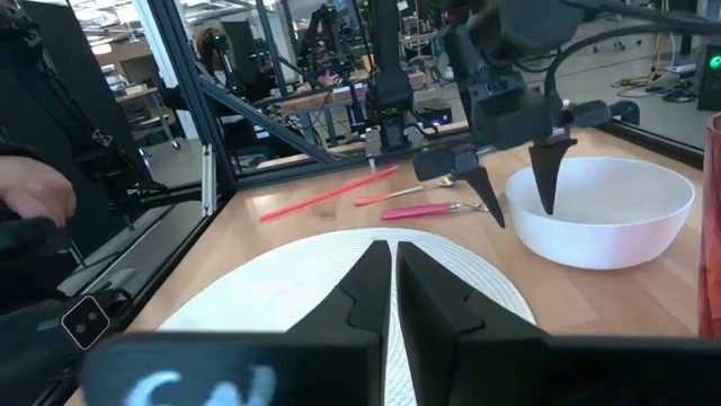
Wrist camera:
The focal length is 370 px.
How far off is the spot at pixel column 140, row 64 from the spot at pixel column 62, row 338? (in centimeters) 393.5
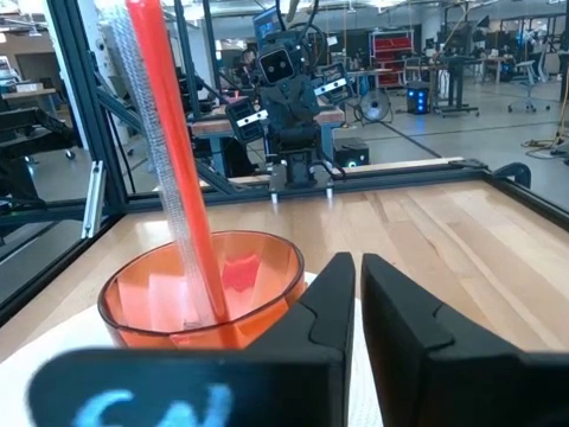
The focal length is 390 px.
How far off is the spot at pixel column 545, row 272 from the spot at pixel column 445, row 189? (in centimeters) 31.5
